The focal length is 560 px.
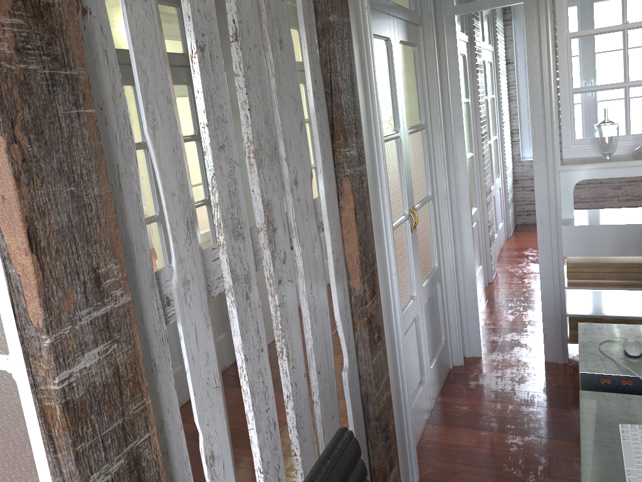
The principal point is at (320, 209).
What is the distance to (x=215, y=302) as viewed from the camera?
3.83 m

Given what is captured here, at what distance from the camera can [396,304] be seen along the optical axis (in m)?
2.35

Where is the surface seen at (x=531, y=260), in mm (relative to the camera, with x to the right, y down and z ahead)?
(2066, 499, 5452)

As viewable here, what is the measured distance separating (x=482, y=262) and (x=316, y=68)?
3.36 metres

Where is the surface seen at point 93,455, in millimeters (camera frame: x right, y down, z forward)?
(-370, 400, 903)

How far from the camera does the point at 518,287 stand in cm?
477

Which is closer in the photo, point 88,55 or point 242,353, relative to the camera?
point 88,55

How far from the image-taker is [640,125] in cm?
328

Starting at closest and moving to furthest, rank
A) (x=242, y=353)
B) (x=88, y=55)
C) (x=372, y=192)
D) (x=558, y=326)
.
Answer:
(x=88, y=55) → (x=242, y=353) → (x=372, y=192) → (x=558, y=326)

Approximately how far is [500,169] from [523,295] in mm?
1995

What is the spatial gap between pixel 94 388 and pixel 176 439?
31cm

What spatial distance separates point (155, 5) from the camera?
3.77ft

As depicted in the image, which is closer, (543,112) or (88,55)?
(88,55)

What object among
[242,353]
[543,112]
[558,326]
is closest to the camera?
[242,353]

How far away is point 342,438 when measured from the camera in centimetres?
113

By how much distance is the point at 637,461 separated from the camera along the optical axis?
1.36m

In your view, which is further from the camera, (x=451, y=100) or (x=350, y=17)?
(x=451, y=100)

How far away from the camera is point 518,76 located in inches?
266

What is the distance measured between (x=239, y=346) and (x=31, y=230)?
68cm

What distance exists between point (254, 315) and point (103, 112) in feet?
2.18

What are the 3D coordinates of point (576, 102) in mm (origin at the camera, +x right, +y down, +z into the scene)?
(1560, -655, 3390)

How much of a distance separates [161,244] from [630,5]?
3069mm

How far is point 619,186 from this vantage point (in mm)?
6438
